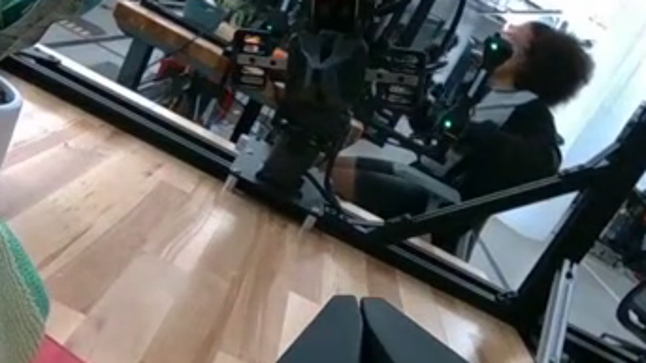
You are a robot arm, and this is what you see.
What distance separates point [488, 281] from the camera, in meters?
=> 0.851 meters
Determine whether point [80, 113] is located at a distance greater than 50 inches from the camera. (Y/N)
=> N
